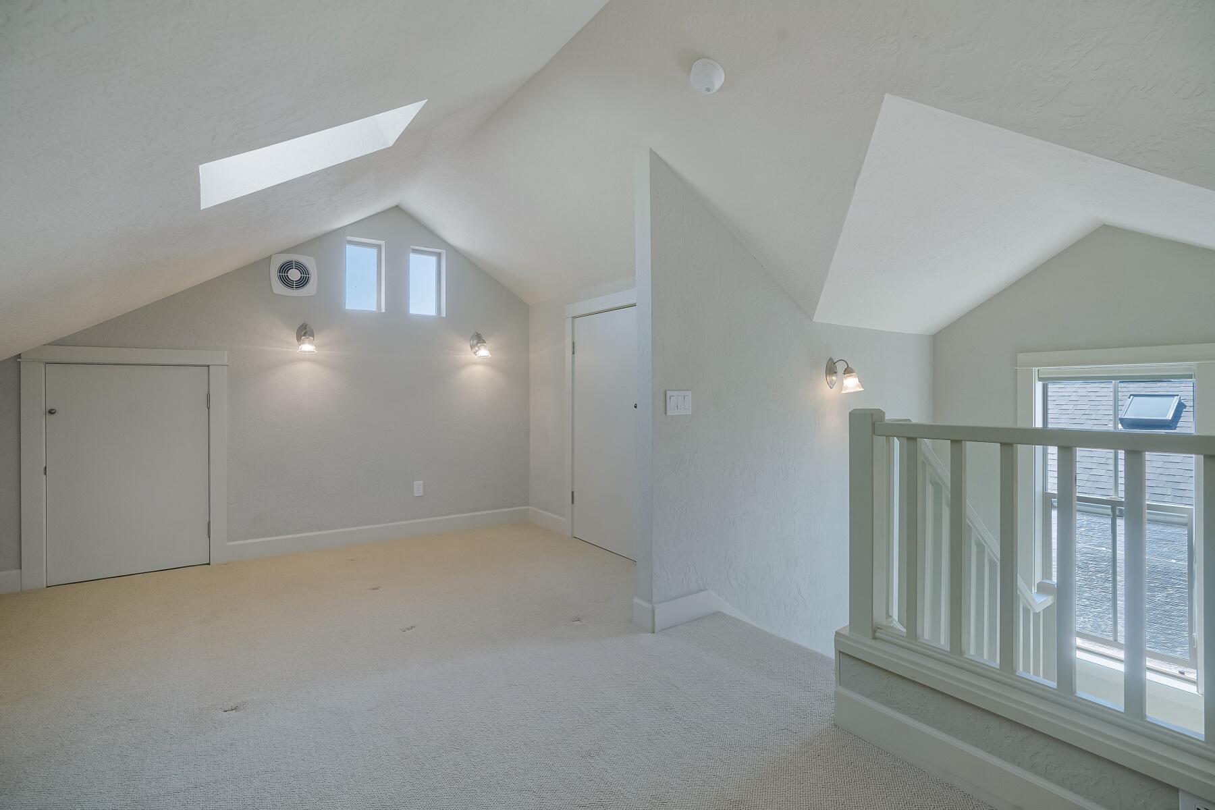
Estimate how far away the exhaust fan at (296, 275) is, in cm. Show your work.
Opposite edges: (270, 275), (317, 275)
True size ≈ 31.9 cm
Size in pixels = 317 − 270 = 47 px
Focal length ≈ 540 px
Depth = focal length × true size / size in pixels = 540 × 31.9 / 47 = 366.5 cm
